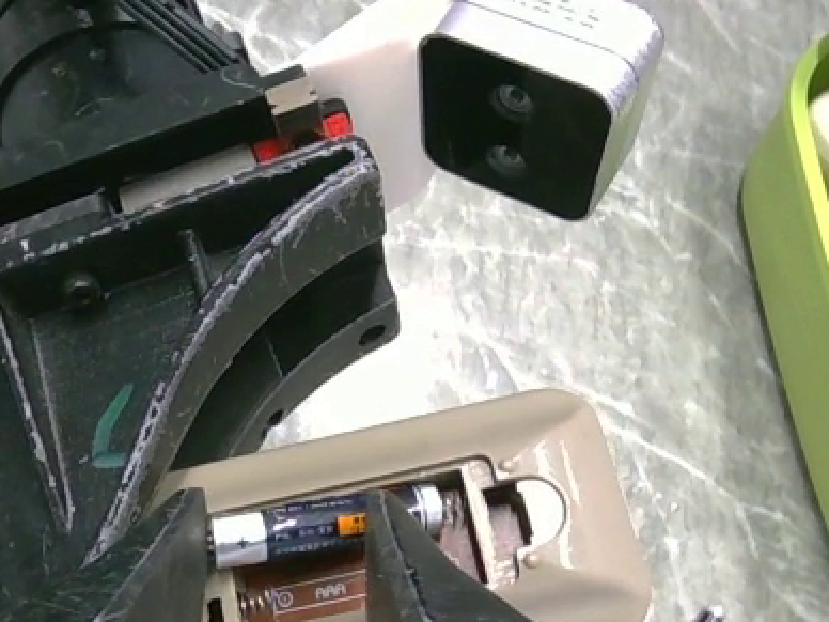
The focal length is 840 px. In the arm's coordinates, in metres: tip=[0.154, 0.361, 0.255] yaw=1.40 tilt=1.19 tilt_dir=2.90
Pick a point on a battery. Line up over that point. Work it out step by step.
Battery: pixel (308, 526)
Spot straight below the gripper: (281, 516)
Offset right in the picture: about 0.004 m
Offset up in the picture: about -0.001 m
Picture right, in the arm's axes = (cos(yaw), sin(yaw)) = (cos(1.40), sin(1.40)) = (0.170, 0.985)
Picture up, in the arm's axes = (-sin(yaw), cos(yaw)) = (-0.985, 0.170)
Move = offset right * picture right + offset up * picture up = 0.004 * (0.170, 0.985) + (-0.001) * (-0.985, 0.170) = (0.002, 0.004) m
Goal = tip + move = (0.154, 0.361) + (0.002, 0.004) = (0.156, 0.365) m
Distance to move = sqrt(0.002^2 + 0.004^2) = 0.004 m
Lined up already (within 0.02 m)? 0.004 < 0.02, so yes
